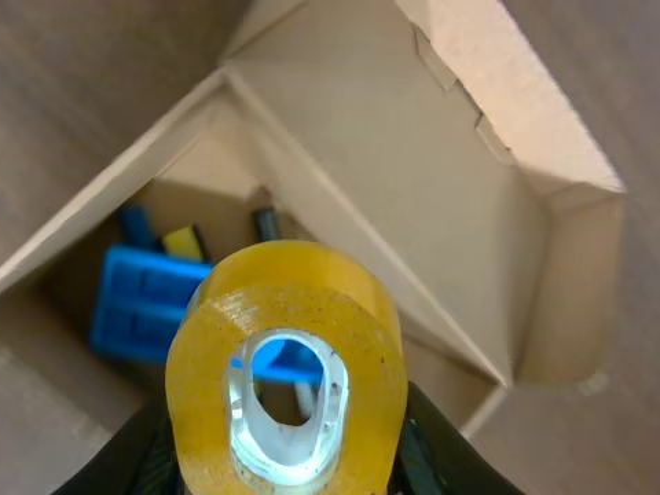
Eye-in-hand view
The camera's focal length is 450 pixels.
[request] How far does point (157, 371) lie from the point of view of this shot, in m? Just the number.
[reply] 0.256
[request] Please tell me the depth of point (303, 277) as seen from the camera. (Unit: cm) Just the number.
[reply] 7.3
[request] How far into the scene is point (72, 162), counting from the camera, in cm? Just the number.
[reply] 23.7
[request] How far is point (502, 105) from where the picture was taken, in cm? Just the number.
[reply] 26.4
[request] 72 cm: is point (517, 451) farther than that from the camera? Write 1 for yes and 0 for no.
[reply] 0
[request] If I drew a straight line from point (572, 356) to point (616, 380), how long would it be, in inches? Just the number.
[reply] 8.3
